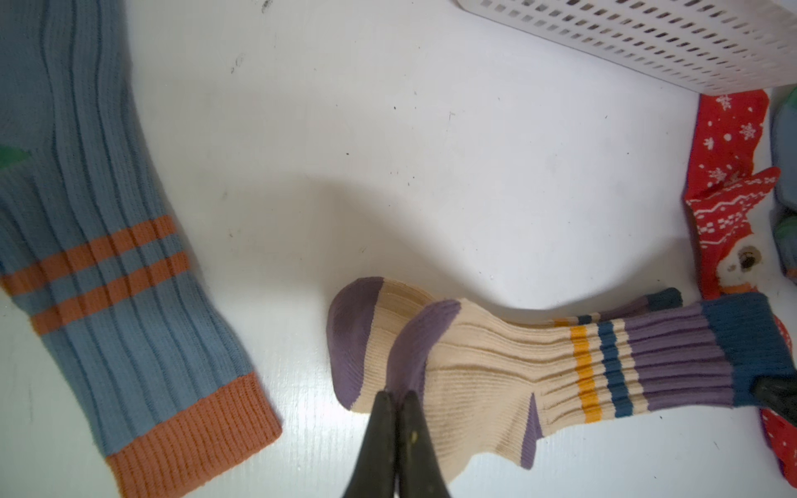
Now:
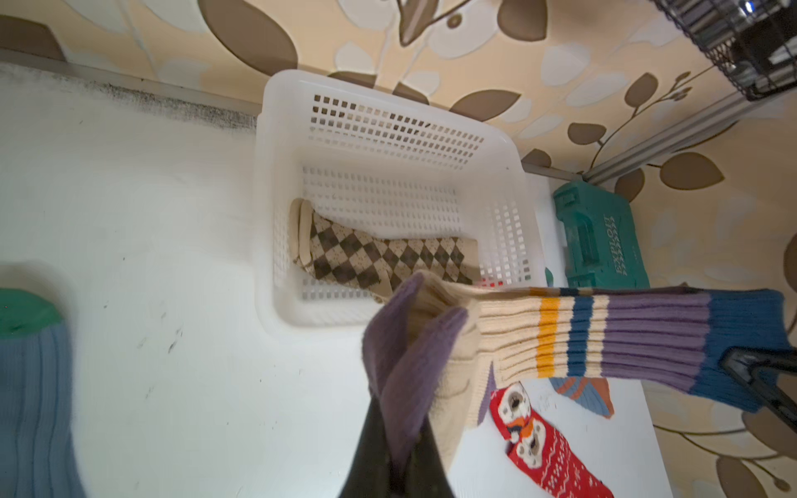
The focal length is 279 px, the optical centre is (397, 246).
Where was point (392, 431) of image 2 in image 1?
on the gripper
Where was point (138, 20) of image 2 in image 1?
out of view
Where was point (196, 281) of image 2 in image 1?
out of view
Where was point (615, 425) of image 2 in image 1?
out of view
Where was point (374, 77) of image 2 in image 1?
out of view
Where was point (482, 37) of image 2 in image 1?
out of view
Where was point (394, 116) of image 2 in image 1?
out of view
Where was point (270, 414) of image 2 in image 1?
[408, 163]
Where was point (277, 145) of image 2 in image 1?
out of view
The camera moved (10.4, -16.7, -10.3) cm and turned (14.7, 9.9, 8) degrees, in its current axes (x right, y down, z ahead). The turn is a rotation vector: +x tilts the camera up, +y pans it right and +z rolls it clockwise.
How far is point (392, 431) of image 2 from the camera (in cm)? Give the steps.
Same point in image 1: it moves with the camera, so can't triangulate
Depth ≈ 7.1 cm
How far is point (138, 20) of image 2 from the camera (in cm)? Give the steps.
Same point in image 1: out of view, so can't triangulate
Depth ≈ 28.6 cm
